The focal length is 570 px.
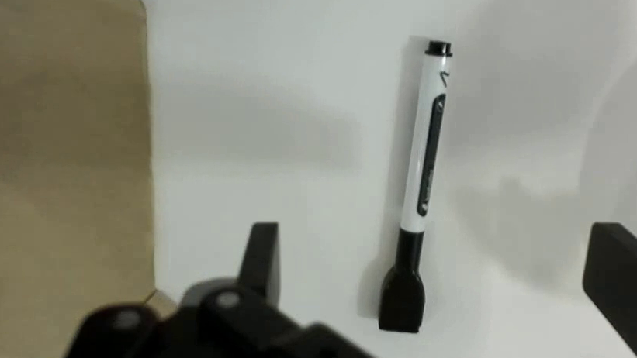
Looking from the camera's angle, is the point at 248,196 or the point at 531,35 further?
the point at 248,196

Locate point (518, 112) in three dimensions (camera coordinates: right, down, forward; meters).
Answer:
(0.078, -0.026, 0.220)

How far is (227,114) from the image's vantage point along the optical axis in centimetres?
22.4

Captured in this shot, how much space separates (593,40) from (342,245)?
0.12 m

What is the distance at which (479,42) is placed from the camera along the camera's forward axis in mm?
213

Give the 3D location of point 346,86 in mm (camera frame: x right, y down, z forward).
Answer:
(11, -36, 219)

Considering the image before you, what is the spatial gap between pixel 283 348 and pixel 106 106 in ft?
0.53

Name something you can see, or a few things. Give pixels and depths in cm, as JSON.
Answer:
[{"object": "marker", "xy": [420, 186], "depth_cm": 22.4}]

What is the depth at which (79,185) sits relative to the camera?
233 mm

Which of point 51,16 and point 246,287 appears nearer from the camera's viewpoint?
point 246,287

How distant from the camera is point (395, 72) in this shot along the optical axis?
8.54 inches

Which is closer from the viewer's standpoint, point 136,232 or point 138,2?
point 138,2

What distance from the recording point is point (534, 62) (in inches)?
8.44

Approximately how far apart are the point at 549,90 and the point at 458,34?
4.1cm

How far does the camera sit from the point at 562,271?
239 millimetres

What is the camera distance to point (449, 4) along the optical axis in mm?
209

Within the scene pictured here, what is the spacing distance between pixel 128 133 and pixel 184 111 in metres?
0.02

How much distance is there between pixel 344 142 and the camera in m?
0.23
